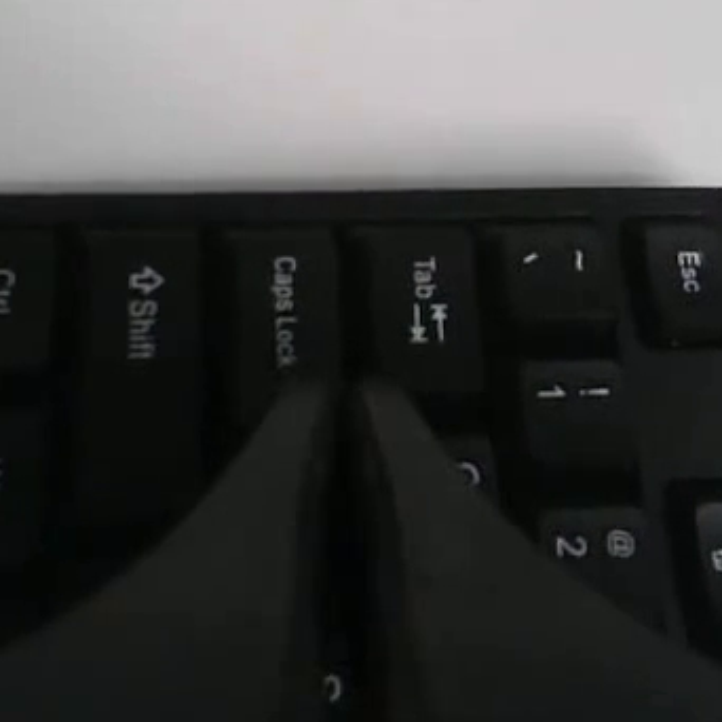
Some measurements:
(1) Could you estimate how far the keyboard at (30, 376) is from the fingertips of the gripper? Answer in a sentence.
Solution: From the fingertips, the distance to the keyboard at (30, 376) comes to 4.4 centimeters.
